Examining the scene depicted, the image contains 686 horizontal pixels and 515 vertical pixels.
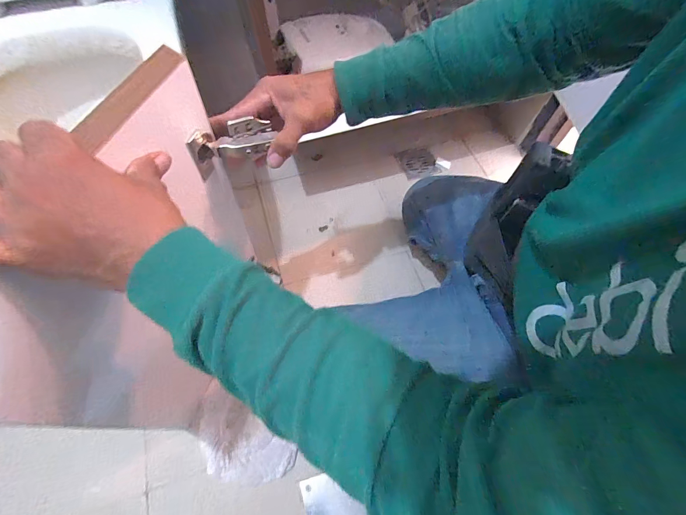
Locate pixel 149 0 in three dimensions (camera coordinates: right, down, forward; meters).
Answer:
(-0.306, -0.405, 0.521)

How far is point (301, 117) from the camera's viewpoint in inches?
14.87

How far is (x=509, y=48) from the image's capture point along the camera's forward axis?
347 mm

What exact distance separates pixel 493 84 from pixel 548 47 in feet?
0.190

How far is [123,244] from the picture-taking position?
20.8cm

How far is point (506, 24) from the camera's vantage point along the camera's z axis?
1.087 ft

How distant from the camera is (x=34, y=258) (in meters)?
0.203

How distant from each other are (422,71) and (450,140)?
60.7 cm

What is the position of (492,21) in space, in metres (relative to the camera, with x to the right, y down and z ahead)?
(0.150, -0.237, 0.333)

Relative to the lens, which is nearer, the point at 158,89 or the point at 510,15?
the point at 158,89

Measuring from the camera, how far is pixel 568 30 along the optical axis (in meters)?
0.322

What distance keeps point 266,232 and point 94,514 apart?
2.057 feet

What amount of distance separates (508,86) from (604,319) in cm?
28.2

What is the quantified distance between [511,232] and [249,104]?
13.19 inches

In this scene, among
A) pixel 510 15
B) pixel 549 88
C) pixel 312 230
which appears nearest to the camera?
pixel 510 15

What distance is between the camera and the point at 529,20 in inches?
12.72

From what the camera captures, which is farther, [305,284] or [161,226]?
[305,284]

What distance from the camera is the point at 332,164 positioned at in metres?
0.907

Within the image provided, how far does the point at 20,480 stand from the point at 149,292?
1.997 ft

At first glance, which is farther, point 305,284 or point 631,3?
point 305,284

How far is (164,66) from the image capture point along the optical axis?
29.5 centimetres

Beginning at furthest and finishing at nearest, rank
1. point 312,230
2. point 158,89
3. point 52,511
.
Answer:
point 312,230 → point 52,511 → point 158,89

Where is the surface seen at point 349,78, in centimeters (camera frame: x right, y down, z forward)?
(0.8, -20.5, 37.9)
